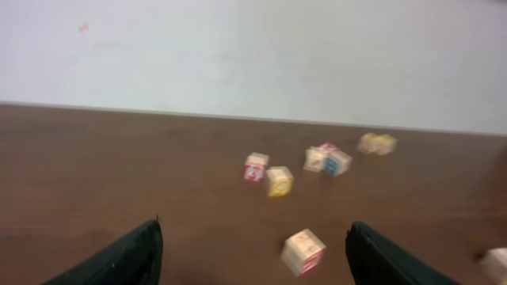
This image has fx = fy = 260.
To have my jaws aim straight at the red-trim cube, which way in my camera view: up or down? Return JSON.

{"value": "down"}

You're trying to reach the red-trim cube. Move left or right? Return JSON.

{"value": "right"}

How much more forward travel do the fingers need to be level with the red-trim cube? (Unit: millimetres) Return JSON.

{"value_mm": 125}

